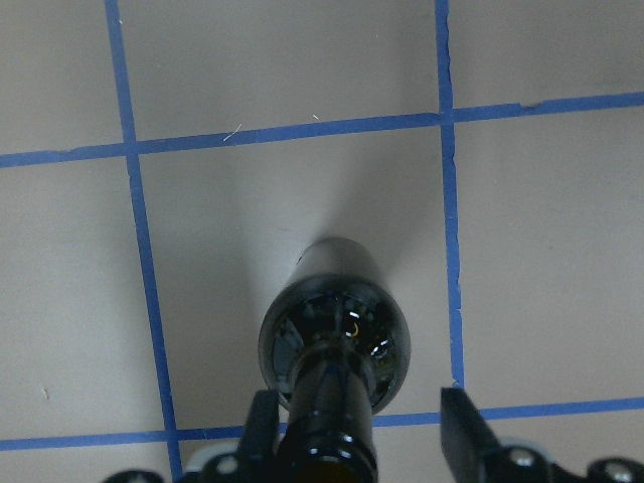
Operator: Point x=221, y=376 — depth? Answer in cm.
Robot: 38 cm
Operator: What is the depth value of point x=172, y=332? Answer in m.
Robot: 0.38 m
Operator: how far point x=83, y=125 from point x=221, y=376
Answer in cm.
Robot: 23 cm
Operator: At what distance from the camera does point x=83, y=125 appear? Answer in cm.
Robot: 36 cm
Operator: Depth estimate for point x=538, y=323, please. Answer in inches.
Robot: 14 in
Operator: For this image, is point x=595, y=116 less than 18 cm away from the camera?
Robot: no
